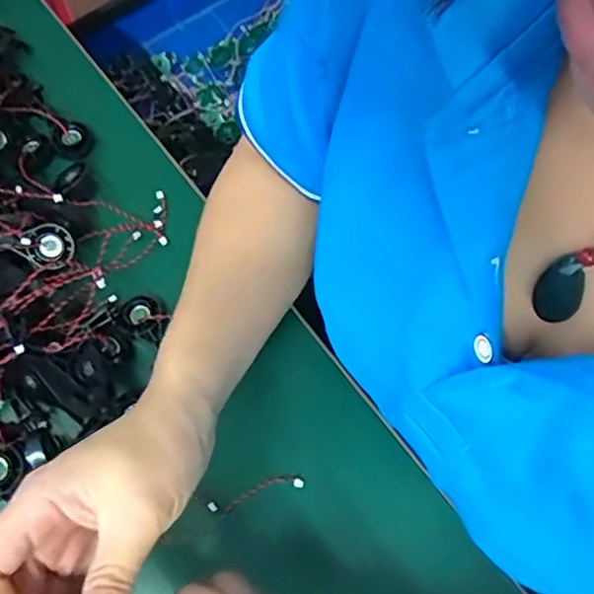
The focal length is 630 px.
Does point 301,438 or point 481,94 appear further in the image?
point 301,438

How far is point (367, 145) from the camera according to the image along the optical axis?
0.256 meters

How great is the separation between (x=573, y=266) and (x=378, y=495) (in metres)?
0.230

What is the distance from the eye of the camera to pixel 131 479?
266mm

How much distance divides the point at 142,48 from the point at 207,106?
138 mm

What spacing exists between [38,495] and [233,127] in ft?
1.851

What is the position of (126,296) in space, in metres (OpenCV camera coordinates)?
(-0.114, 0.000, 0.419)

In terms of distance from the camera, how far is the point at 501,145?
191 millimetres

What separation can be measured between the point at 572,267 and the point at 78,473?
208mm

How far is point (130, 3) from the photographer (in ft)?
2.542

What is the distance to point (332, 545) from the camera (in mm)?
366

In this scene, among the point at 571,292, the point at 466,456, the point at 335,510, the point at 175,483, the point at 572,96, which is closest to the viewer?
the point at 572,96

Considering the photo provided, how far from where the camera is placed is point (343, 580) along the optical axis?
35.6 cm

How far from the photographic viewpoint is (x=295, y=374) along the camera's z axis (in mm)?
394

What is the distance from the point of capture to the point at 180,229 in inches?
17.56

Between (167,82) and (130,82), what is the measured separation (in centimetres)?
6.5

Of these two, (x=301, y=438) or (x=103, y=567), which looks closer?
(x=103, y=567)

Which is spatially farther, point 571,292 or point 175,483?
point 175,483

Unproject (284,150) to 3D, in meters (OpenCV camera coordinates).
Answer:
(-0.007, -0.083, 0.354)

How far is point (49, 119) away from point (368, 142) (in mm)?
316

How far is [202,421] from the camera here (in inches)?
11.46

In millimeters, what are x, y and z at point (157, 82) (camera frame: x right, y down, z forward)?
(-178, -273, 796)

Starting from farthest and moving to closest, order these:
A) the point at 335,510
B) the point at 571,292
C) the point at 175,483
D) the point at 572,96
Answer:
the point at 335,510, the point at 175,483, the point at 571,292, the point at 572,96
